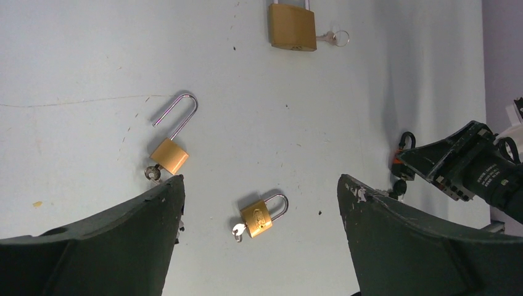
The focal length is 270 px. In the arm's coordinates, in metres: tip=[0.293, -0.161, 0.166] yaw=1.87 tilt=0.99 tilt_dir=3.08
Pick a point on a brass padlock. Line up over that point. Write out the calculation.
Brass padlock: pixel (258, 220)
Where the gripper would land: (192, 169)
Error right in the picture ≈ 0.076 m
Error up in the picture ≈ -0.061 m
Picture right, in the arm's axes = (cos(yaw), sin(yaw)) = (cos(1.87), sin(1.87)) = (-0.295, 0.956)
Picture up, in the arm's axes = (-sin(yaw), cos(yaw)) = (-0.956, -0.295)
Move = error right × picture right + error up × picture up = 0.076 × (-0.295, 0.956) + (-0.061) × (-0.956, -0.295) = (0.036, 0.091) m
Target = tip + move = (0.293, -0.161) + (0.036, 0.091) = (0.329, -0.070) m
Distance to move = √(0.036² + 0.091²) = 0.098 m
Lined up already (within 0.02 m)? 0.098 ≥ 0.02, so no
